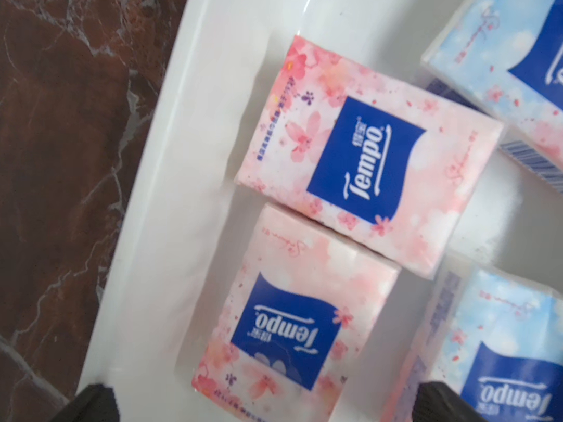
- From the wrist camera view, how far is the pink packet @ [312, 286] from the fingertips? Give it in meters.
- 0.039 m
